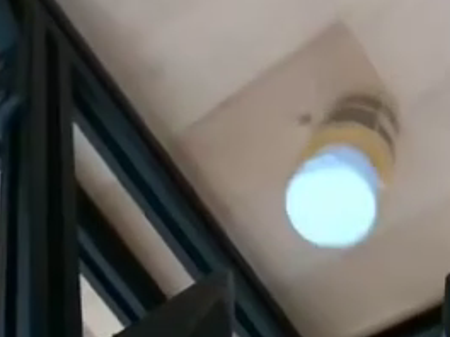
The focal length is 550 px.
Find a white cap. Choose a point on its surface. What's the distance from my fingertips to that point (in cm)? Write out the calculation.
Where the fingertips would meet: pixel (337, 295), depth ≈ 11.0 cm
White cap: pixel (333, 191), depth ≈ 16.3 cm
Forward = object depth - fingertip depth = 16.3 - 11.0 = 5.3 cm
Right of the fingertips ≈ 0.4 cm
Down from the fingertips ≈ -2.1 cm
Total distance = √(forward² + right² + down²) = √(5.3² + 0.4² + (-2.1)²) = 5.7 cm
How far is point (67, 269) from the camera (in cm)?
19.2
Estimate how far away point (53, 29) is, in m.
0.25
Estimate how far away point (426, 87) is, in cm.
24.3
